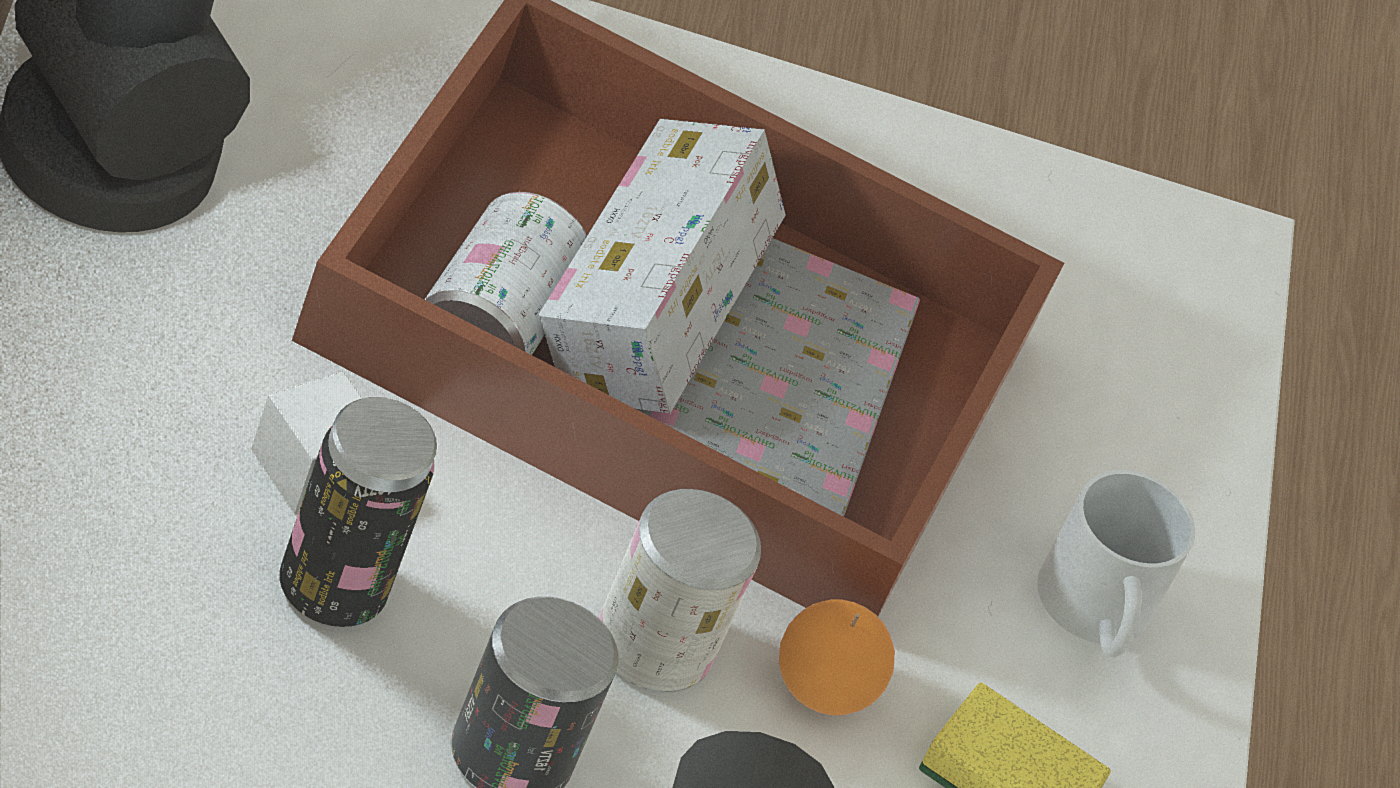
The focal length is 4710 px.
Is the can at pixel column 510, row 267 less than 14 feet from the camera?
yes
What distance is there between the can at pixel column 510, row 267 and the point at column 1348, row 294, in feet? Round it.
Best guess: 5 feet.
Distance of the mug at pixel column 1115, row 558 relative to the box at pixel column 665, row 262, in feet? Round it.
Around 1 foot, point to point.
